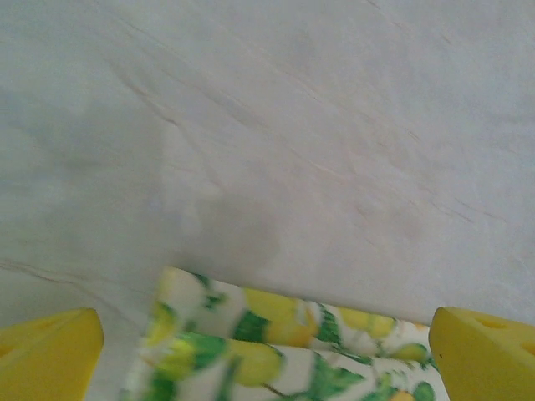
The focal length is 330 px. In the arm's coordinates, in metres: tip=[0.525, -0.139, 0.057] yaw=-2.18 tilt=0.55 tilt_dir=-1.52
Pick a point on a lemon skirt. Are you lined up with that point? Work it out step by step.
Lemon skirt: pixel (220, 342)
Spot straight below the gripper: (234, 295)
Error right in the picture ≈ -0.010 m
Error up in the picture ≈ -0.009 m
Picture right, in the arm's axes = (cos(yaw), sin(yaw)) = (cos(-2.18), sin(-2.18)) = (-0.572, -0.820)
Picture up, in the arm's axes = (-sin(yaw), cos(yaw)) = (0.820, -0.572)
Move = error right * picture right + error up * picture up = -0.010 * (-0.572, -0.820) + (-0.009) * (0.820, -0.572) = (-0.002, 0.013) m
Goal = tip + move = (0.525, -0.139) + (-0.002, 0.013) = (0.523, -0.126) m
Length of the move = sqrt((-0.002)^2 + 0.013^2) = 0.013 m
Lined up (within 0.02 m)? 0.013 < 0.02, so yes
